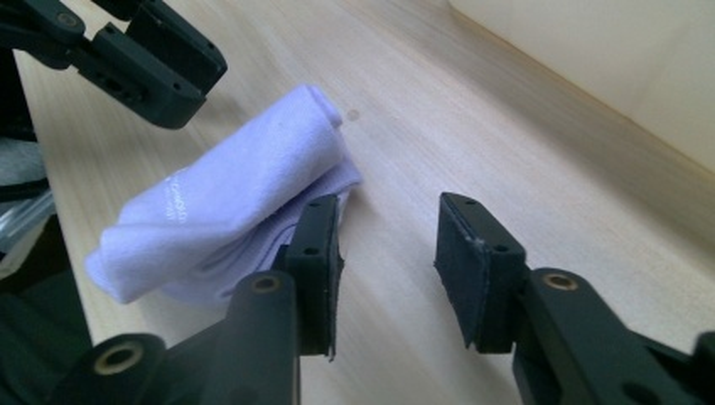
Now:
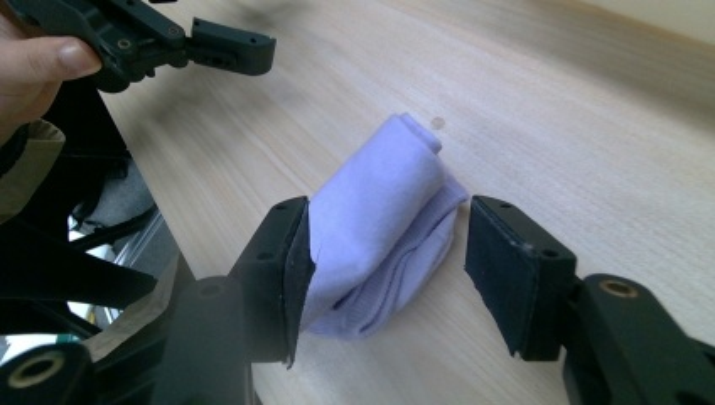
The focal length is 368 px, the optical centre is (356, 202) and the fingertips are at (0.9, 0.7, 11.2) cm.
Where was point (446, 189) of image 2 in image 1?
[340, 169]
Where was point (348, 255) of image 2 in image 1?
[225, 211]
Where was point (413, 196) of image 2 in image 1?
[303, 162]
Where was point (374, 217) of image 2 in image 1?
[258, 175]
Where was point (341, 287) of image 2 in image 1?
[207, 241]
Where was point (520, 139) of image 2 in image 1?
[423, 142]
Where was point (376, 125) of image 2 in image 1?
[286, 92]
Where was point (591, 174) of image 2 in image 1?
[475, 183]
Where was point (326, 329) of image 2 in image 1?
[185, 291]
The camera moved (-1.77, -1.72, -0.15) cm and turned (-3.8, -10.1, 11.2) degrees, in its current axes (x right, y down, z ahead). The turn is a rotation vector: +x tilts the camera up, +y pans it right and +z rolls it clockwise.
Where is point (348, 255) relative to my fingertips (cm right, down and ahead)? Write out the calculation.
Same point in image 1: (225, 211)
Lens distortion: small
Without the rotation = (225, 211) rotated by (3.8, 10.1, -11.2) degrees = (296, 205)
Disparity in x = 296 − 348 = -52 px
Pixels from centre = 296 − 356 = -60 px
Depth = (focal length × move right − pixels from centre × move ahead) / disparity = (368 × (-1.77) − (-60) × (-0.15)) / (-52) = (-651.36 − 9) / (-52) = -660.36 / (-52) = 12.7 cm
Right of the camera = (x − centre x) × depth / focal length = (348 − 356) × 12.7 / 368 = -0.3 cm
Down from the camera = (y − centre y) × depth / focal length = (255 − 202) × 12.7 / 368 = 1.8 cm
From the fingertips = (right, down, depth) − fingertips = (-0.3, 1.8, 12.7) − (0.9, 0.7, 11.2) = (-1.2, 1.1, 1.5) cm
Between the fingers? maybe
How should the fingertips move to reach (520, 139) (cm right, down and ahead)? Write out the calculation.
Same point in image 1: (423, 142)
Lens distortion: small
Without the rotation = (423, 142) rotated by (3.8, 10.1, -11.2) degrees = (478, 94)
Disparity in y = 94 − 139 = -45 px
Pixels from centre = 94 − 202 = -108 px
Depth = (focal length × move down − pixels from centre × move ahead) / disparity = (368 × (-1.72) − (-108) × (-0.15)) / (-45) = (-632.96 − 16.2) / (-45) = -649.16 / (-45) = 14.4 cm
Right of the camera = (x − centre x) × depth / focal length = (520 − 356) × 14.4 / 368 = 6.4 cm
Down from the camera = (y − centre y) × depth / focal length = (139 − 202) × 14.4 / 368 = -2.5 cm
From the fingertips = (right, down, depth) − fingertips = (6.4, -2.5, 14.4) − (0.9, 0.7, 11.2) = (5.5, -3.2, 3.2) cm
Between the fingers? no
